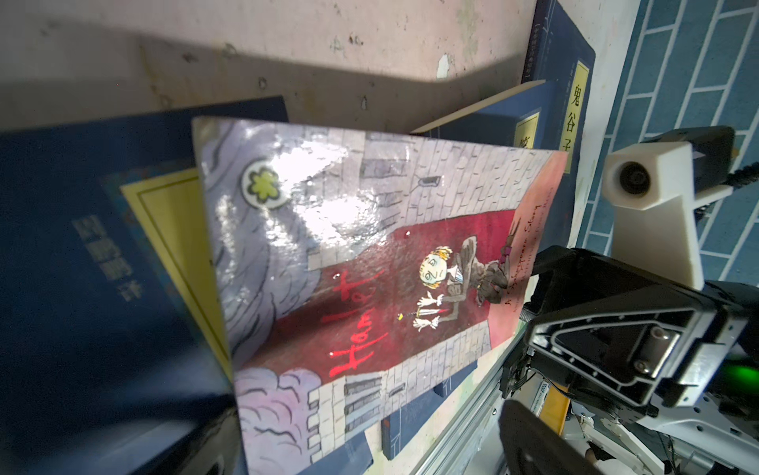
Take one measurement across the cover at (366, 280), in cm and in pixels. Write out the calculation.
Real size ~ 12.1 cm
Endpoints: (352, 436), (380, 133)
Size in pixels = sqrt((380 - 352)**2 + (436 - 133)**2) = 304 px
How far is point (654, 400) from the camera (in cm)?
15.2
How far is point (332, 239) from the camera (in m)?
0.085
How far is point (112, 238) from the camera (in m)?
0.063
